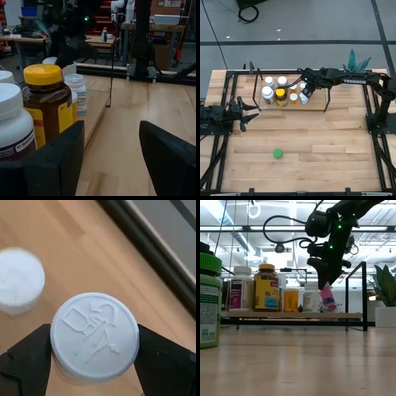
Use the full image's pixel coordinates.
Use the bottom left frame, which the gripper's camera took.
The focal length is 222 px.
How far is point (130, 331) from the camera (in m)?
0.10
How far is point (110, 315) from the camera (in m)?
0.10
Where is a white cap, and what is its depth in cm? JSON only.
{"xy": [94, 336], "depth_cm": 9.2}
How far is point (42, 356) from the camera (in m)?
0.08
